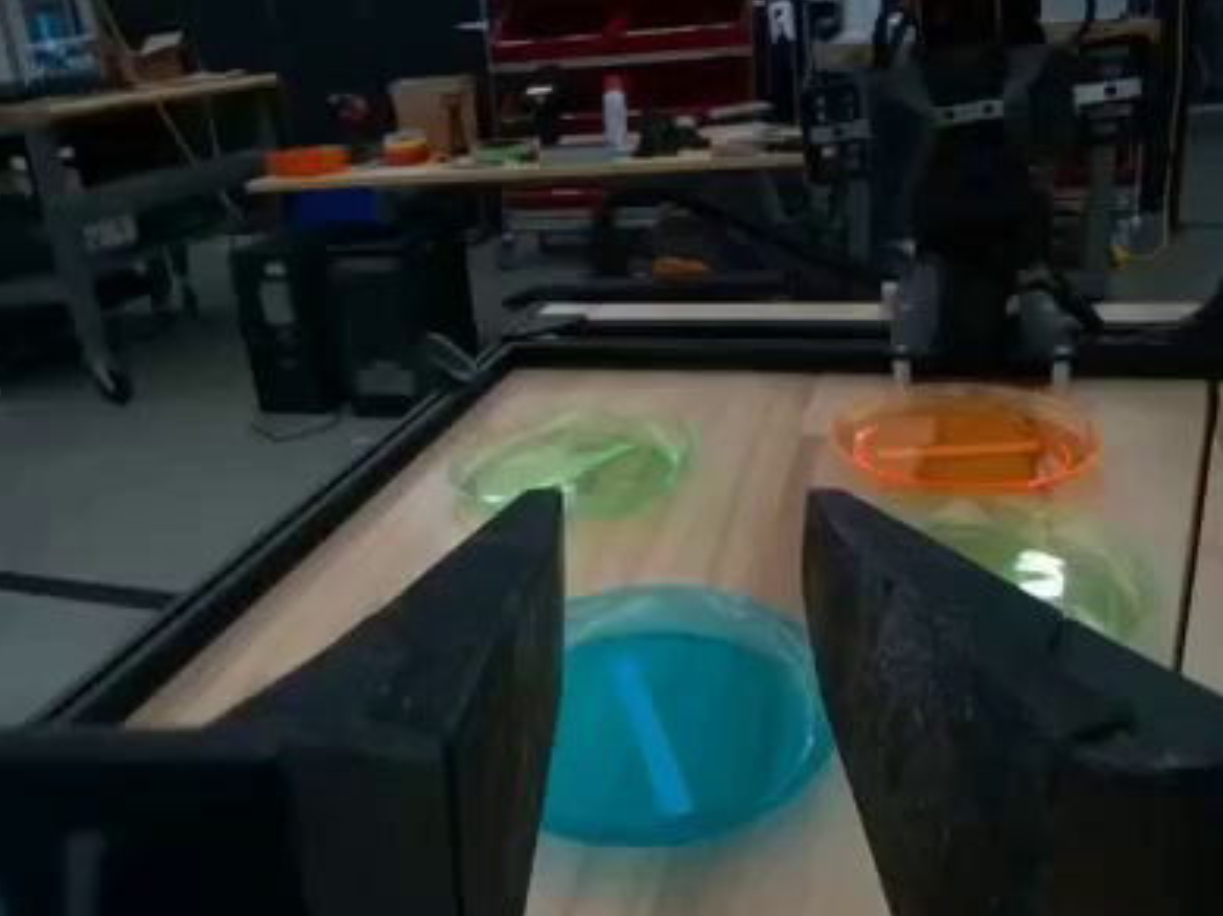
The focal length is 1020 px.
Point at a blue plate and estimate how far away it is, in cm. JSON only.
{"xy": [697, 735], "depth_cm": 40.0}
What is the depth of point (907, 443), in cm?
63.7
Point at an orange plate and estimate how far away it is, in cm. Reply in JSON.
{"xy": [983, 440], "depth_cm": 63.2}
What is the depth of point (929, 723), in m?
0.075
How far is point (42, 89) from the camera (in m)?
3.837
